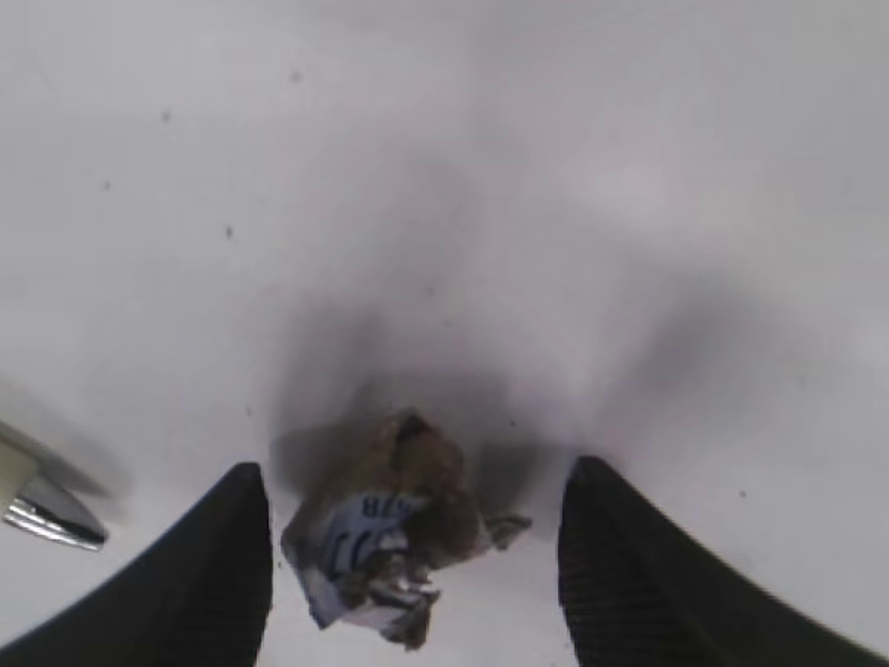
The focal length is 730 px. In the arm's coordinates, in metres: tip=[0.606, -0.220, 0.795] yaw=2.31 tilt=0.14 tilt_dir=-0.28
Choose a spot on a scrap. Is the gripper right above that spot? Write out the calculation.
Scrap: pixel (377, 542)
Spot straight below the gripper: (409, 481)
Gap right in the image: about -0.003 m
Gap up in the image: about 0.006 m (measured in the arm's xy plane; from this camera angle, the point appears below the landing spot)
Image right, in the arm's axes = (cos(yaw), sin(yaw)) = (cos(2.31), sin(2.31)) = (-0.674, 0.739)
Image up, in the arm's axes = (-sin(yaw), cos(yaw)) = (-0.739, -0.674)
Move = gap right * image right + gap up * image up = -0.003 * (-0.674, 0.739) + 0.006 * (-0.739, -0.674) = (-0.002, -0.006) m
New position = tip + move = (0.606, -0.220) + (-0.002, -0.006) = (0.604, -0.226) m
Distance to move = sqrt((-0.002)^2 + (-0.006)^2) = 0.006 m
Lined up (within 0.02 m)? 0.006 < 0.02, so yes
